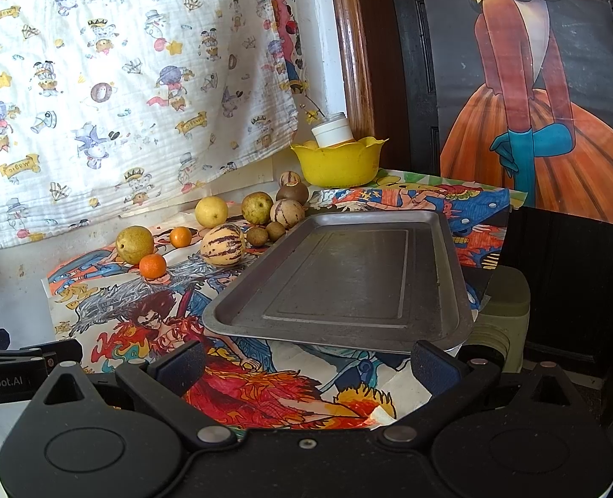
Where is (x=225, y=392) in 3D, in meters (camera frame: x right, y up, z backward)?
(-0.050, -0.088, -0.177)

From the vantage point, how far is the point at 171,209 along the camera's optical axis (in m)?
0.56

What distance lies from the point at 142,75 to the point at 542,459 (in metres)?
0.58

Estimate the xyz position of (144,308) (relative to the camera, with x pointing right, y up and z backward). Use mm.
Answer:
(-148, -53, -260)

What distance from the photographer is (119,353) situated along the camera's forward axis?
208 mm

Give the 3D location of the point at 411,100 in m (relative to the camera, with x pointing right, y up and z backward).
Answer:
(0.322, 0.460, -0.866)

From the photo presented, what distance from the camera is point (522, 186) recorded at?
2.428 feet

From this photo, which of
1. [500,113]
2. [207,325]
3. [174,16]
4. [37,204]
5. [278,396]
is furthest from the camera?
[500,113]

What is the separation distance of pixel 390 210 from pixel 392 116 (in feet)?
1.67

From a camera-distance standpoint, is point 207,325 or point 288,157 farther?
point 288,157

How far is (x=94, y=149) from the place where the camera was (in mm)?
386

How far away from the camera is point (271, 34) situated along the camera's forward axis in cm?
60.5

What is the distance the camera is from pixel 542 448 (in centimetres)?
3.9

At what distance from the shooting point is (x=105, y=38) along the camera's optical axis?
35.4 cm

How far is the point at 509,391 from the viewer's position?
0.07 m

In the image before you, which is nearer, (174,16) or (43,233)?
(43,233)

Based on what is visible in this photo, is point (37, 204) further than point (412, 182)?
No

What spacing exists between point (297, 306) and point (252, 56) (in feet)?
1.92

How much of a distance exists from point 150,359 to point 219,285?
0.362ft

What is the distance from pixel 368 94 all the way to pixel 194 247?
1.935 ft

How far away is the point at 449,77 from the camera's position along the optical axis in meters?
0.76

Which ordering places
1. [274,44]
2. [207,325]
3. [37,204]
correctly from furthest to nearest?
[274,44]
[37,204]
[207,325]

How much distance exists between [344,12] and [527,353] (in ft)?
3.78
